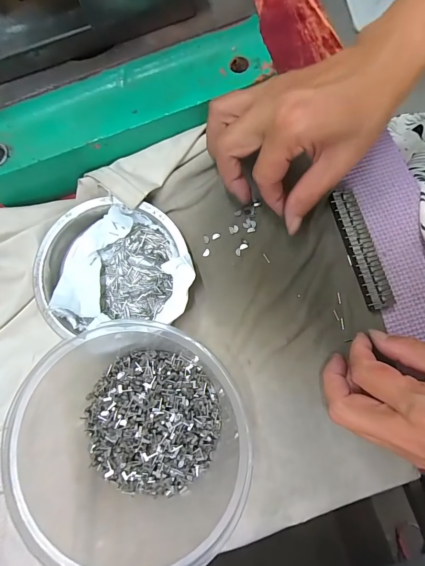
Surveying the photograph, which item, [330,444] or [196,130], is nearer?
[330,444]

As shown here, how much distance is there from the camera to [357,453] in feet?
0.774

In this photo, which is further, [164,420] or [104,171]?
[104,171]

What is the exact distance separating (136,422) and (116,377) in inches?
1.41

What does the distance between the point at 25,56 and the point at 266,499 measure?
0.368 meters

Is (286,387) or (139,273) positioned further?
(139,273)

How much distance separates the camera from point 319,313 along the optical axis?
25.0cm

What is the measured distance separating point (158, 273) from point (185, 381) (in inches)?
3.60

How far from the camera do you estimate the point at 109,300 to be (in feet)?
0.883

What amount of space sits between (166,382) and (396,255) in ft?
0.691

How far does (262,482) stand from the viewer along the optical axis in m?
0.230

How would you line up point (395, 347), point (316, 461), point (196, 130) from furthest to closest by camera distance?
point (196, 130) → point (316, 461) → point (395, 347)

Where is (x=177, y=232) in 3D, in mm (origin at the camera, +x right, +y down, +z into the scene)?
(-28, -40, 252)

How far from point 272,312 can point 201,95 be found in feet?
0.586

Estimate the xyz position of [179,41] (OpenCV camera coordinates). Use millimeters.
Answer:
(-25, -185, 241)

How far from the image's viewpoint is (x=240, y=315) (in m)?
0.252

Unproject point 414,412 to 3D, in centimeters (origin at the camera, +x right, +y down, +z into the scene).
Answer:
(10.8, 6.9, 16.9)

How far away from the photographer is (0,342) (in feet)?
0.888

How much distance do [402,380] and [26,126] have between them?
319mm

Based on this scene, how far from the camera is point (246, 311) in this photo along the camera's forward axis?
25.2 cm

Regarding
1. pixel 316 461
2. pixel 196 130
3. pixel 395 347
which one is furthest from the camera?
pixel 196 130

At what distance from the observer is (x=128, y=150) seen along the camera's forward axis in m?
0.264

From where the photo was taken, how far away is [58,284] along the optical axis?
10.32 inches
